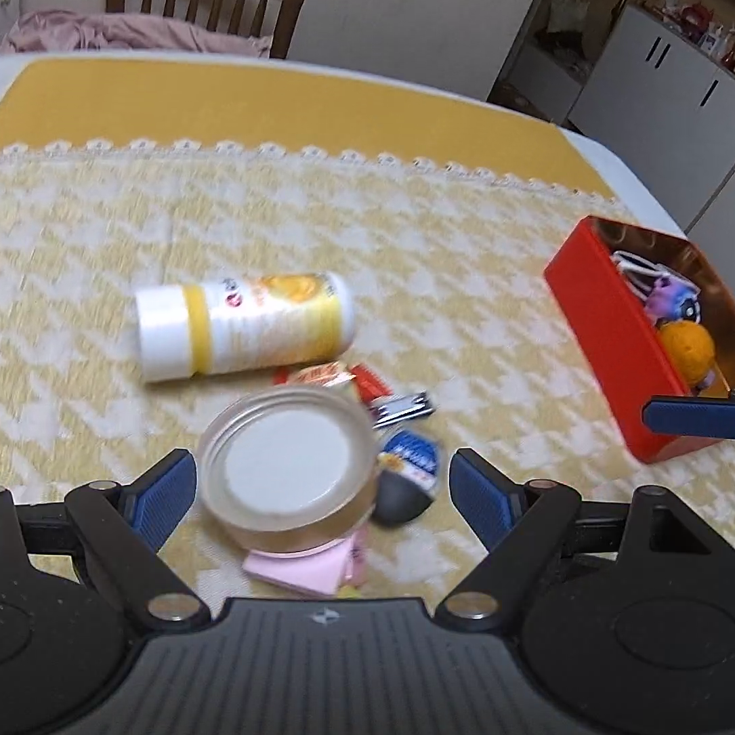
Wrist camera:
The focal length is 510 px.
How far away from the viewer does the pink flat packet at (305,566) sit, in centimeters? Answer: 18.5 centimeters.
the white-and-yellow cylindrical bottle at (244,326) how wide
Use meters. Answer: 0.044 meters.
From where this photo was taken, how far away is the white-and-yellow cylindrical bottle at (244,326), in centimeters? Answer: 23.1 centimeters.
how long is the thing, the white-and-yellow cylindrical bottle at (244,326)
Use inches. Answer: 4.1 inches.
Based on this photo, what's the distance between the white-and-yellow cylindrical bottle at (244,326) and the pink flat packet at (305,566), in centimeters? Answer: 10.9 centimeters.
